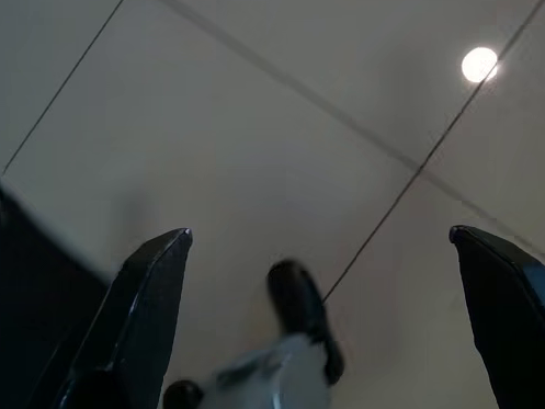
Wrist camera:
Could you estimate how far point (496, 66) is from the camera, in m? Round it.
0.62 metres
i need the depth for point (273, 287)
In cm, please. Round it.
69 centimetres
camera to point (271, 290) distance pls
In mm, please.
690 millimetres
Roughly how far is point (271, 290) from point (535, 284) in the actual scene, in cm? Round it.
62 centimetres
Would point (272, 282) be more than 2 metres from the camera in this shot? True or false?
False
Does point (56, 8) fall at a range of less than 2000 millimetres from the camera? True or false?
True
